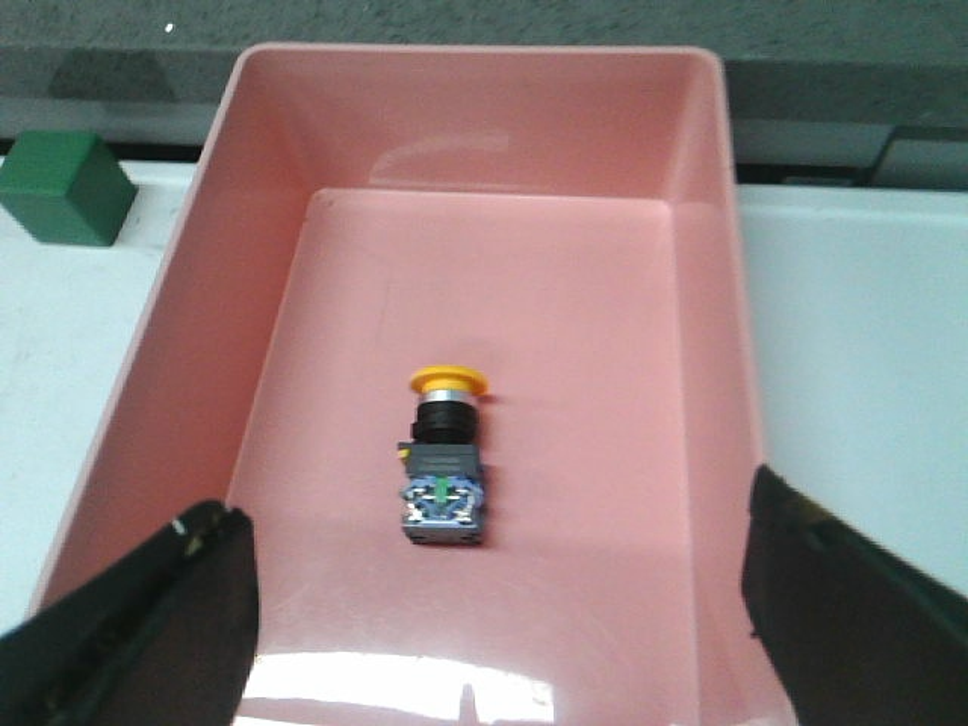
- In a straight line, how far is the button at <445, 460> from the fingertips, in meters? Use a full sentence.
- The button at <445, 460> sits 0.214 m from the gripper's fingertips.
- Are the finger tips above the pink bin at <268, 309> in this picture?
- No.
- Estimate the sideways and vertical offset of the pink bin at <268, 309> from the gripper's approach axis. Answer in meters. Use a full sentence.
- The in-plane displacement from the gripper axis to the pink bin at <268, 309> amounts to 0.119 m left and 0.052 m down.
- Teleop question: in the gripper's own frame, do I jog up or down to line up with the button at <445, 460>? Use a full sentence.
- For pointing at the button at <445, 460>, the required vertical shift in the gripper's frame is down.
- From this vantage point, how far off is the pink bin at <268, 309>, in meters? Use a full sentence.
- The distance from the camera to the pink bin at <268, 309> is 0.401 m.
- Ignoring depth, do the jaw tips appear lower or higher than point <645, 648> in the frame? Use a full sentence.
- The jaw tips are higher in the frame.
